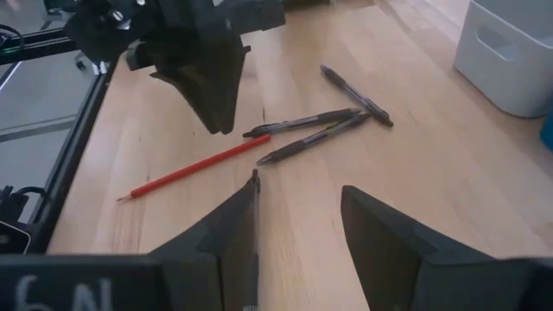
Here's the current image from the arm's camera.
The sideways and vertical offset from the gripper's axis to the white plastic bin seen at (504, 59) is 22.3 centimetres to the right and 4.9 centimetres up.
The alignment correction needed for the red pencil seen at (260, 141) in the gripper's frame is 2.8 centimetres to the left and 4.0 centimetres down.
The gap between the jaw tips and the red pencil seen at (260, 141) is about 21.5 centimetres.
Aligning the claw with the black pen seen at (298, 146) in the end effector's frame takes 1.4 centimetres to the right and 4.1 centimetres down.
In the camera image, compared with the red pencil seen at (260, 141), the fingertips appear lower.
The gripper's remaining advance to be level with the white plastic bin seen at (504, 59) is 20.5 centimetres.
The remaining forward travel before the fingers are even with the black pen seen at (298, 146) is 19.2 centimetres.
